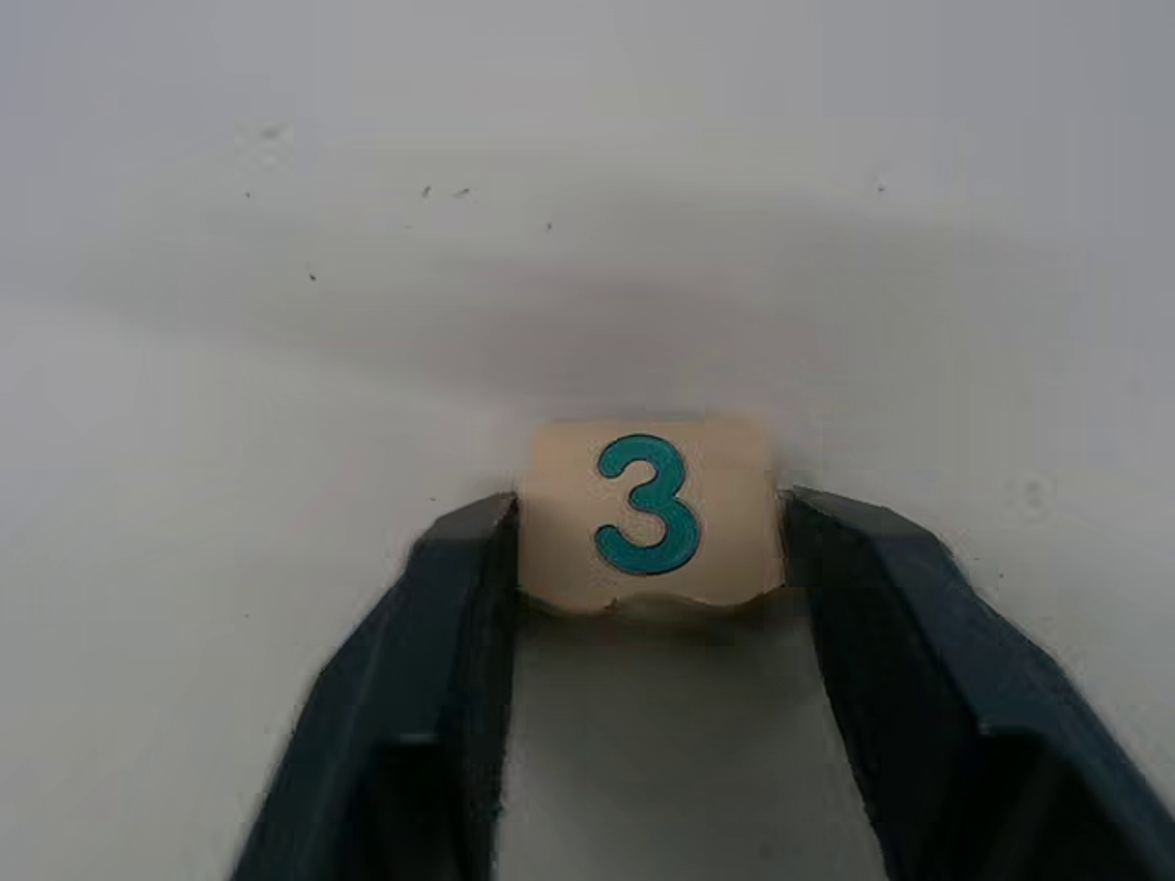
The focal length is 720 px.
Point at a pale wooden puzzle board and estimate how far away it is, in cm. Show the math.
Location: (727, 490)
Opposite edges: (522, 518), (777, 510)
Size in pixels = √((777 − 522)² + (518 − 510)²) = 255 px
True size ≈ 3.4 cm
Depth = focal length × true size / size in pixels = 720 × 3.4 / 255 = 9.6 cm
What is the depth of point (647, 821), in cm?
8.5
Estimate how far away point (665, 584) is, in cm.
9.3
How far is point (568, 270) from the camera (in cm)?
12.7
